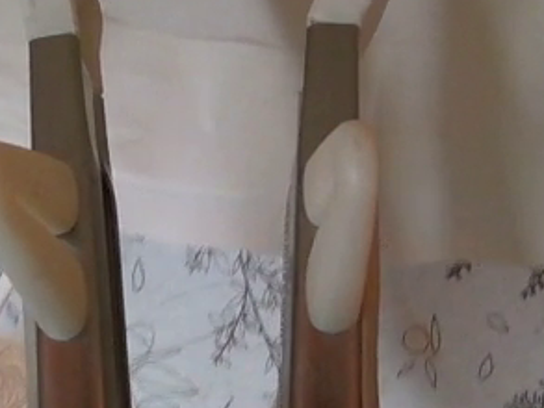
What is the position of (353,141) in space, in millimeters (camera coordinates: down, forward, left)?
(-7, 79, -9)

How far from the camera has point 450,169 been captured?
7.59 inches

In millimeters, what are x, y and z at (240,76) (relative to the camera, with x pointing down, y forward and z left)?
(-35, 203, 9)

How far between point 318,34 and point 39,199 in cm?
4.1

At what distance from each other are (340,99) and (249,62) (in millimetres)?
119

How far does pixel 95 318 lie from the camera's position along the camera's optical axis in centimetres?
7.9

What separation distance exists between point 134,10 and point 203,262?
0.074 metres

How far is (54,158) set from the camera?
82 millimetres

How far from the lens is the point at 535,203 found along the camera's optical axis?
7.66 inches

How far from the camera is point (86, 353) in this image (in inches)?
3.04

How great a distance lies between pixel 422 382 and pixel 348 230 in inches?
5.22

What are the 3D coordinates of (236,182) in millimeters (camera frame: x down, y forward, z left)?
(-6, 201, 10)

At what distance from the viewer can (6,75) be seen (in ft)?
0.653

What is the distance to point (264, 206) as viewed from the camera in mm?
200

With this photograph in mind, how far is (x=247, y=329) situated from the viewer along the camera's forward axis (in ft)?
0.649

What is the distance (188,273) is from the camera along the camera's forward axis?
199mm

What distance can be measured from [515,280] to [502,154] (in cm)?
3.4

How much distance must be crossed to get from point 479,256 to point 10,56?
14.0cm
